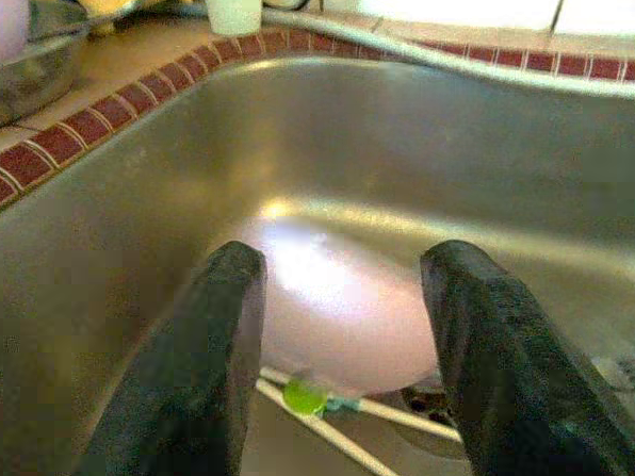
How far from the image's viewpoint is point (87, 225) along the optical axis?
210 mm

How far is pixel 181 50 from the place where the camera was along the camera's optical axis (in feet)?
0.94

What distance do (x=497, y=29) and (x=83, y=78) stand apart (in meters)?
0.31

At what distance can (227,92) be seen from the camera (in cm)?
29.8

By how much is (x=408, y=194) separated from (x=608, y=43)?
7.15 inches

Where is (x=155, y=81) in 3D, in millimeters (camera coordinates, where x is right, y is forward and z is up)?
(-98, 252, 94)

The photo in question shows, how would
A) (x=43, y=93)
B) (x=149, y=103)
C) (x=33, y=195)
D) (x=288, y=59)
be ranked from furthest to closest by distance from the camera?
(x=288, y=59) > (x=149, y=103) > (x=43, y=93) > (x=33, y=195)

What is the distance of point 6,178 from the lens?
17.2cm

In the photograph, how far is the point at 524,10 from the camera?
0.33 m

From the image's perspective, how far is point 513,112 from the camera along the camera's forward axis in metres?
0.29

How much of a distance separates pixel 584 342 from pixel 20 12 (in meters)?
0.39

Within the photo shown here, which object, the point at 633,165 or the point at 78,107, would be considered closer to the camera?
the point at 78,107

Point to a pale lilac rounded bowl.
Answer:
[337,309]

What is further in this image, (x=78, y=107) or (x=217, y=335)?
(x=78, y=107)

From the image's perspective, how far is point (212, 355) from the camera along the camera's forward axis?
0.203ft

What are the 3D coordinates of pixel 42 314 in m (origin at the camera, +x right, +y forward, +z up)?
(-0.122, 0.187, -0.034)

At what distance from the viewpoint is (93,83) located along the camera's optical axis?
23.7cm

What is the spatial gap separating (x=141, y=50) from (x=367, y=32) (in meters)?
0.16
